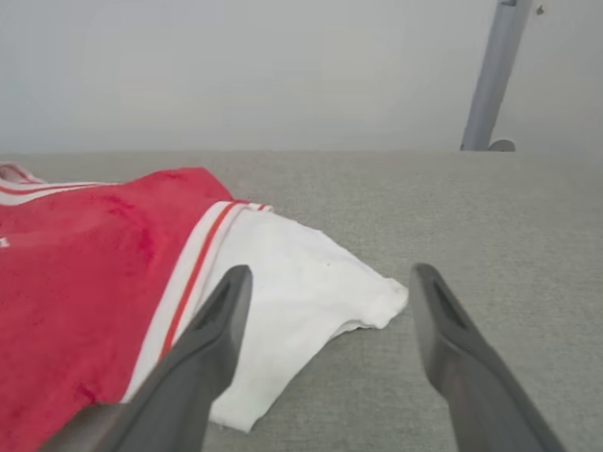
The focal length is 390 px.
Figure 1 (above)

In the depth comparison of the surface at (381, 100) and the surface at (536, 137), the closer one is the surface at (381, 100).
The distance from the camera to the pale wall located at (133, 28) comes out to 15.9 in.
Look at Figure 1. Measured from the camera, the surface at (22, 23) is 15.7 in away.
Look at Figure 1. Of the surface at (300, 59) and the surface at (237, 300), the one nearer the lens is the surface at (237, 300).
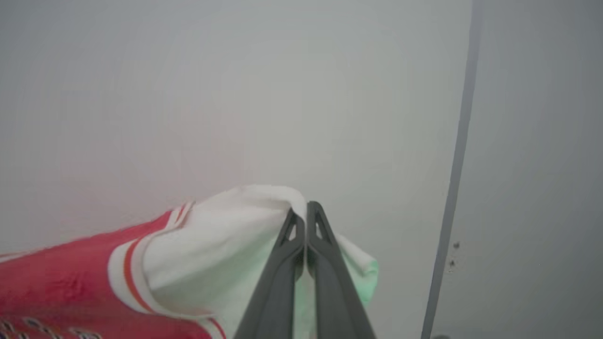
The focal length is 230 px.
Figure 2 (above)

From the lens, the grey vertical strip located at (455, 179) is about 12.3 in away.
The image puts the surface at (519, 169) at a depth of 14.0 in.
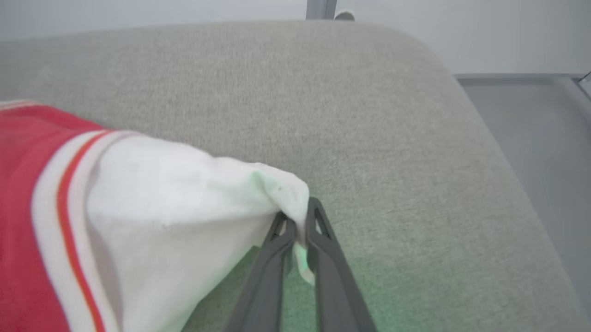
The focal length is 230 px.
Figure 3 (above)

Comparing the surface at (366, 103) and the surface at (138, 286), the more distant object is the surface at (366, 103).
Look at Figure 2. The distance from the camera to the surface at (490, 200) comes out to 13.3 in.
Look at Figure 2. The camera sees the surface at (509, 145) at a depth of 14.1 in.
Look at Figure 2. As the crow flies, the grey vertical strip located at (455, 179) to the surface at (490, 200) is 3.3 in.
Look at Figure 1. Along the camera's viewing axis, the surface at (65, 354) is 6.4 in out.
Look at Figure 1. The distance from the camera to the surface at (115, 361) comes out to 6.9 in.
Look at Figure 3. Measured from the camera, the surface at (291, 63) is 7.6 in away.
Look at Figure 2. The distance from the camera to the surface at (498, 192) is 13.5 in.
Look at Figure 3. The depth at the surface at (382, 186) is 5.7 in.
